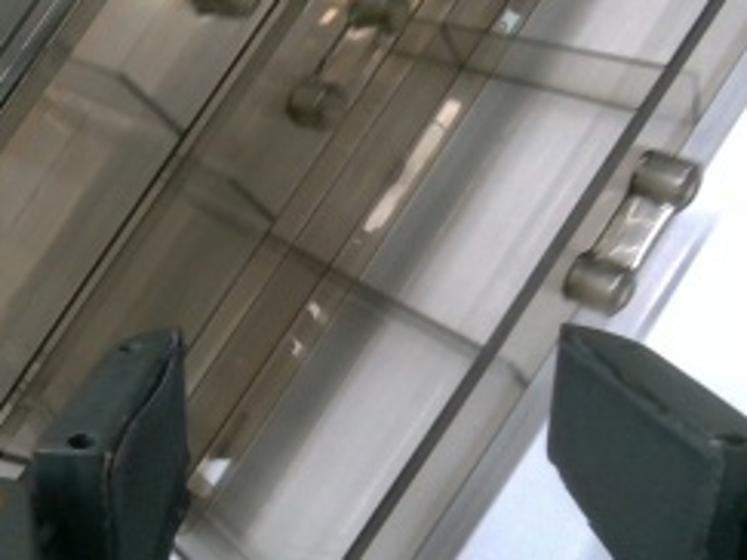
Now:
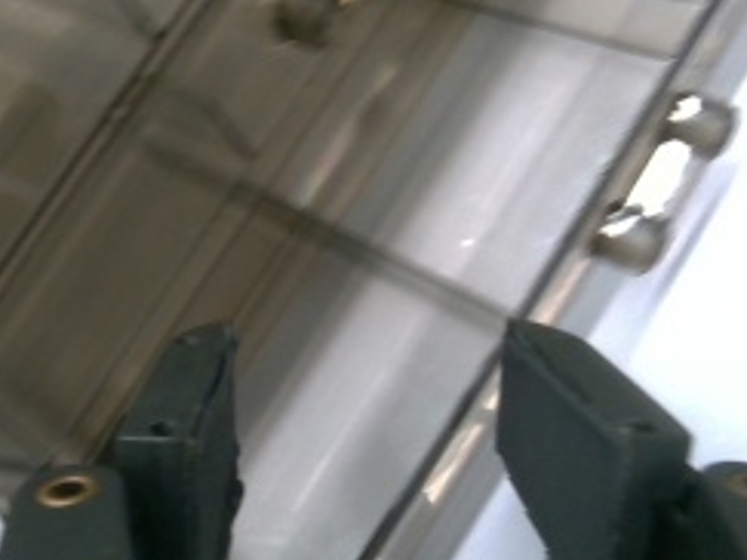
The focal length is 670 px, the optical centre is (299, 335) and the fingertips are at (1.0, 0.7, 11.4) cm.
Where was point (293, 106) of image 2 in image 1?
[309, 173]
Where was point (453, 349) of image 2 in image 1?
[454, 384]
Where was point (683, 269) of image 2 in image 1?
[663, 311]
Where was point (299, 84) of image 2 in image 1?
[313, 156]
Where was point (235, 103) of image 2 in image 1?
[253, 175]
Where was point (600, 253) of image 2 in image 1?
[575, 297]
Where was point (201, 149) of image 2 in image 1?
[233, 208]
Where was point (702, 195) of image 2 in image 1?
[676, 245]
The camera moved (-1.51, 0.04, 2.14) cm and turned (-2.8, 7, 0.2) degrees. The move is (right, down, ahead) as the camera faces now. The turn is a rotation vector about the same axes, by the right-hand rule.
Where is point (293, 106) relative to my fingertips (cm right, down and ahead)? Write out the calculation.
Same point in image 1: (309, 173)
Lens distortion: small
Without the rotation = (309, 173) rotated by (2.8, -7, -0.2) degrees = (226, 137)
Shift in x = 226 − 293 = -67 px
Pixels from centre = 226 − 299 = -73 px
Depth = (focal length × move right − pixels from centre × move ahead) / shift = (670 × (-1.51) − (-73) × 2.14) / (-67) = (-1011.7 − (-156.22)) / (-67) = -855.48 / (-67) = 12.8 cm
Right of the camera = (x − centre x) × depth / focal length = (293 − 299) × 12.8 / 670 = -0.1 cm
Down from the camera = (y − centre y) × depth / focal length = (106 − 335) × 12.8 / 670 = -4.4 cm
Offset = (right, down, depth) − fingertips = (-0.1, -4.4, 12.8) − (1.0, 0.7, 11.4) = (-1.1, -5.1, 1.4) cm
Between the fingers? no
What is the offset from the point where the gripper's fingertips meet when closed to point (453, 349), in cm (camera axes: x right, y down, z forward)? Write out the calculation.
Same point in image 1: (454, 384)
Lens distortion: small
Without the rotation = (454, 384) rotated by (2.8, -7, -0.2) degrees = (370, 350)
Shift in x = 370 − 453 = -83 px
Pixels from centre = 370 − 299 = 71 px
Depth = (focal length × move right − pixels from centre × move ahead) / shift = (670 × (-1.51) − 71 × 2.14) / (-83) = (-1011.7 − 151.94) / (-83) = -1163.64 / (-83) = 14.0 cm
Right of the camera = (x − centre x) × depth / focal length = (453 − 299) × 14.0 / 670 = 3.2 cm
Down from the camera = (y − centre y) × depth / focal length = (349 − 335) × 14.0 / 670 = 0.3 cm
Offset = (right, down, depth) − fingertips = (3.2, 0.3, 14.0) − (1.0, 0.7, 11.4) = (2.2, -0.4, 2.6) cm
Between the fingers? no
